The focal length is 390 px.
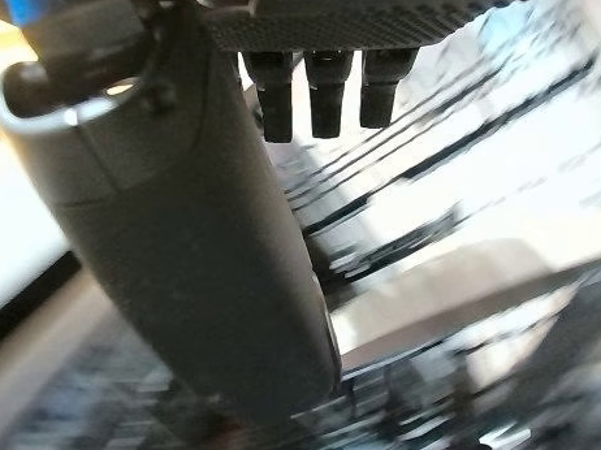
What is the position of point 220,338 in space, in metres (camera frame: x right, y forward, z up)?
(-0.015, 0.074, -0.021)

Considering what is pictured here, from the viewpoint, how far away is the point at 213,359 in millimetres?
80

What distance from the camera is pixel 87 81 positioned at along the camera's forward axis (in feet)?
0.15

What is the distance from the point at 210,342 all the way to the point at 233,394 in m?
0.03

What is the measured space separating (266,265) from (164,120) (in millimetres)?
31

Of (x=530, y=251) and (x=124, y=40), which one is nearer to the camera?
(x=124, y=40)

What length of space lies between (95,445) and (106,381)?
0.076 ft

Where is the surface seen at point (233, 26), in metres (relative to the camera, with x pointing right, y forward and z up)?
(-0.011, 0.061, 0.031)

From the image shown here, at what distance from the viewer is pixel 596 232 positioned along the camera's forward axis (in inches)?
7.37

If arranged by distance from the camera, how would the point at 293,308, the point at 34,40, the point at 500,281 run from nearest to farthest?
the point at 34,40 → the point at 293,308 → the point at 500,281

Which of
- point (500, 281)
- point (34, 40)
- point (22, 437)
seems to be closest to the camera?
point (34, 40)

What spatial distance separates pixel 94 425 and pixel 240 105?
15.0cm

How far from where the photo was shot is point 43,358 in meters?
0.14

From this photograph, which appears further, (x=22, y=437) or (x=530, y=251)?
(x=530, y=251)

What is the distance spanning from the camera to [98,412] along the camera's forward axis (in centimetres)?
15.4

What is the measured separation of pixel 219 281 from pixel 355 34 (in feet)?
0.16

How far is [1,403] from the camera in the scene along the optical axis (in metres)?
0.12

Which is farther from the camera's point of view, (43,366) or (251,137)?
(43,366)

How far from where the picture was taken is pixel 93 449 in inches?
5.99

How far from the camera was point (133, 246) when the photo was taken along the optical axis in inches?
2.17

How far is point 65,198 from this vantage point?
0.164 ft

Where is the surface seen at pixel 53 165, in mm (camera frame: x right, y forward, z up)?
(-30, 47, 7)
